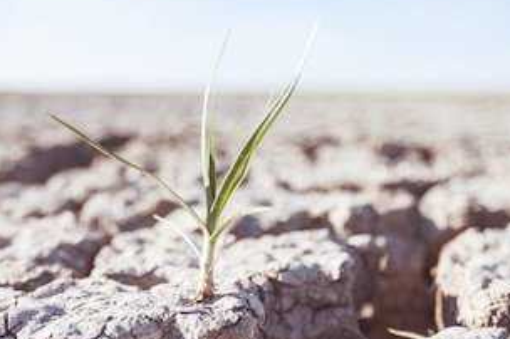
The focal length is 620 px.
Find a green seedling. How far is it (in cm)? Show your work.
Position in the image: (213, 185)
Edge pixels: (193, 296), (317, 24)
Apparent size = √((317 − 193)² + (296 − 24)²) = 299 px
Real size ≈ 9.5 cm
Distance from the camera = focal length × real size / apparent size = 620 × 9.5 / 299 = 19.7 cm
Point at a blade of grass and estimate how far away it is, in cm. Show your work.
Position in the image: (254, 143)
Edge pixels: (208, 225), (317, 22)
Apparent size = √((317 − 208)² + (225 − 22)²) = 230 px
Real size ≈ 7.2 cm
Distance from the camera = focal length × real size / apparent size = 620 × 7.2 / 230 = 19.4 cm
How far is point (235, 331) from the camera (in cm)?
19.2
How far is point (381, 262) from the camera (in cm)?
28.2
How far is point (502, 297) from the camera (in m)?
0.22
